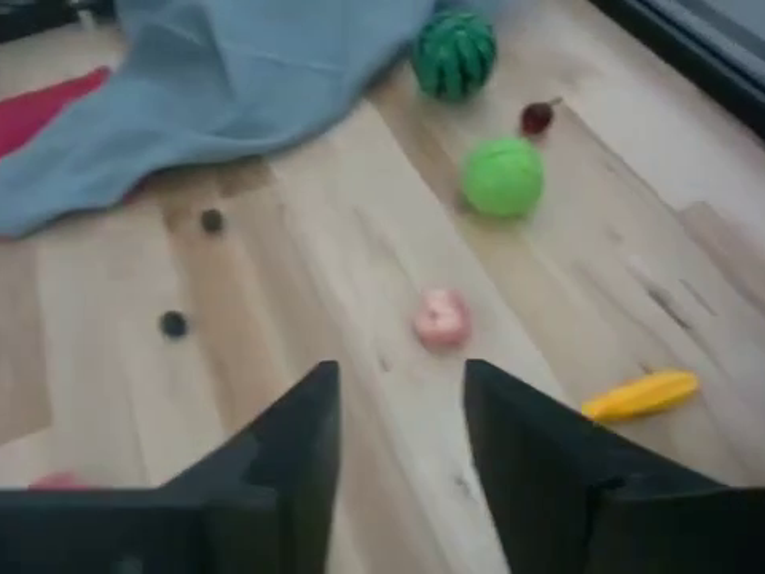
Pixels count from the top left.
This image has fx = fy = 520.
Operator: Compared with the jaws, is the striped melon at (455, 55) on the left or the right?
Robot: Right.
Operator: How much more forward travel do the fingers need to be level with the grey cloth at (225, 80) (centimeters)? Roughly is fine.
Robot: Around 33 centimeters.
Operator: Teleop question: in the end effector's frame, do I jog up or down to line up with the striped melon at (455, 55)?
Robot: Up.
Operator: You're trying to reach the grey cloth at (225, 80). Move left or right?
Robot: Left.
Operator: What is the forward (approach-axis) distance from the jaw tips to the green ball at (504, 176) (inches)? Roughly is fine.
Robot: Around 9 inches.
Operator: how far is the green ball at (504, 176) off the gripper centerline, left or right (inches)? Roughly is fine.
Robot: 3 inches right.
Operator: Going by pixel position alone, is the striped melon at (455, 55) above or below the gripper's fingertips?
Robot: Above.
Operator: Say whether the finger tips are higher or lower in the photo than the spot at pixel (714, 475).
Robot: Higher.
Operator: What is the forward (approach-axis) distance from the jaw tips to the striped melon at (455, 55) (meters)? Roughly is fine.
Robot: Around 0.29 meters.
